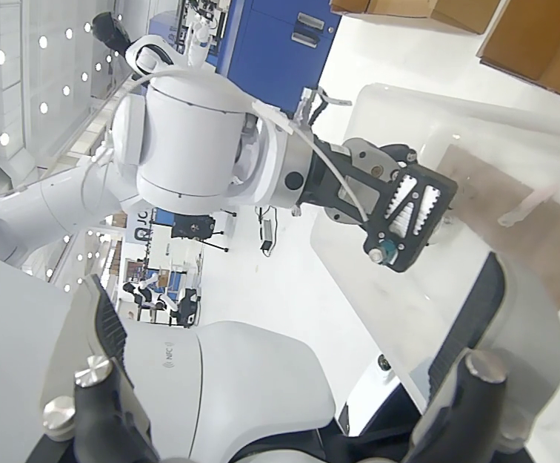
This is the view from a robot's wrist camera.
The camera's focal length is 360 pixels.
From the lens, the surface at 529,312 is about 7.8 cm away.
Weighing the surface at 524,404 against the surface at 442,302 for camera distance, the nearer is the surface at 524,404.
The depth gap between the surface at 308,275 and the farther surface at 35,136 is 313.3 cm.
